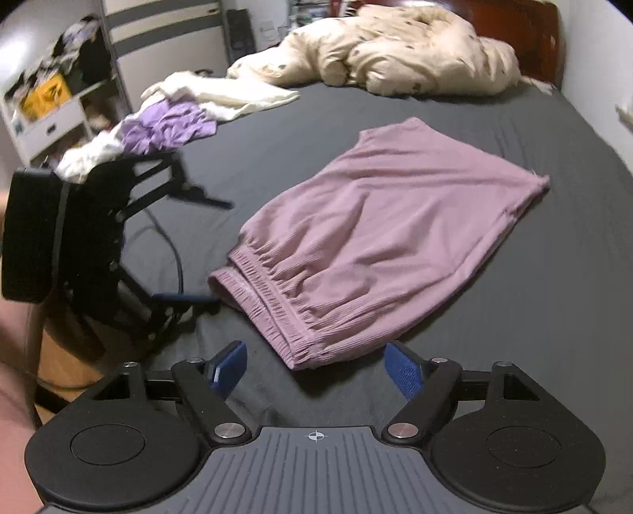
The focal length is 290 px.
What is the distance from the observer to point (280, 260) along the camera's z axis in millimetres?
283

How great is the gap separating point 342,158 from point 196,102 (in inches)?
18.55

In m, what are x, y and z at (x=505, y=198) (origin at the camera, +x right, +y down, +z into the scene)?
(0.257, -0.104, 0.336)

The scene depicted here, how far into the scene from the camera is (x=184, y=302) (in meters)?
0.255

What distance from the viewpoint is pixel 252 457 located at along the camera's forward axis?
0.047 metres

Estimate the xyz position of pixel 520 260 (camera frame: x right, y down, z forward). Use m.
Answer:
(0.228, -0.015, 0.273)

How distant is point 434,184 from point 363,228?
0.139 m

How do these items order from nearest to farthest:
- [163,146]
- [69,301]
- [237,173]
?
[69,301], [237,173], [163,146]

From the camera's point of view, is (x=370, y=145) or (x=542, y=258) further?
(x=370, y=145)

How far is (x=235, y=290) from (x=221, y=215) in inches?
6.09

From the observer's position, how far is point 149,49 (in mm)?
1357

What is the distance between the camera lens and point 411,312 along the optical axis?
243 mm

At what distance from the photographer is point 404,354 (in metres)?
0.114

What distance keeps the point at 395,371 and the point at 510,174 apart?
426mm

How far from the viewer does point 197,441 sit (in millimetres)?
50

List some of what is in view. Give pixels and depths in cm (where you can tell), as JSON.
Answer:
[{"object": "elastic waistband", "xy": [273, 304], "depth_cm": 24.0}, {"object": "cable", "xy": [179, 269]}, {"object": "cream duvet", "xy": [400, 51], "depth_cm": 57.3}, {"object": "wooden headboard", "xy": [526, 35]}]

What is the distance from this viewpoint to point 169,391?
80mm

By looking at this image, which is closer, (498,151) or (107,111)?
(498,151)
